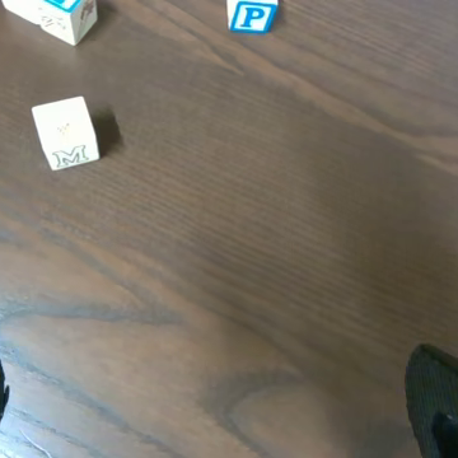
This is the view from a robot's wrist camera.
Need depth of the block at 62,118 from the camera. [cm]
About 23.9 centimetres.
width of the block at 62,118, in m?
About 0.030 metres.
